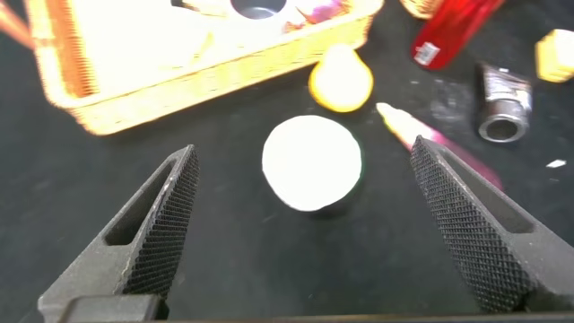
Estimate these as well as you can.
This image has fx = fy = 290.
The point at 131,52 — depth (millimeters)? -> 390 mm
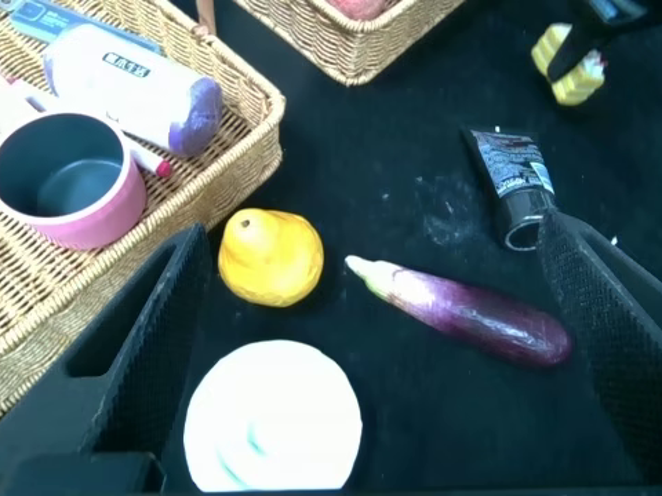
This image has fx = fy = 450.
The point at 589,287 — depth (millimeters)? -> 98 mm
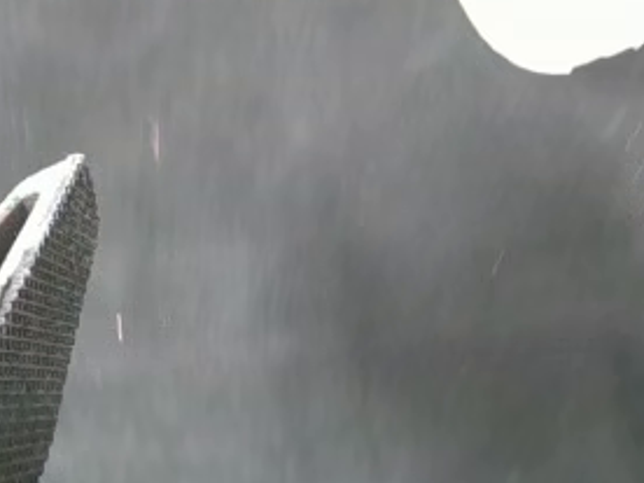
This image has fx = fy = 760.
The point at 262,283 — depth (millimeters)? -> 253 mm
